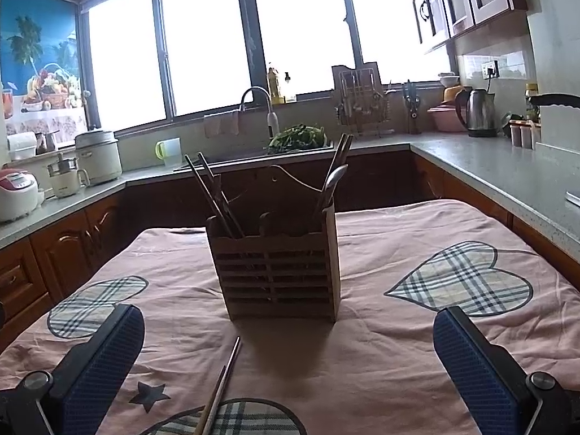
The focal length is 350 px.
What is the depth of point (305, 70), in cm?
216.5
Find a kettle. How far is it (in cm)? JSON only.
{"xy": [478, 117], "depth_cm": 140.5}
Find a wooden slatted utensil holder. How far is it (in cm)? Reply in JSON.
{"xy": [280, 275], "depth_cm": 40.8}
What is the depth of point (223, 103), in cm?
230.2
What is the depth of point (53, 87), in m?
1.931
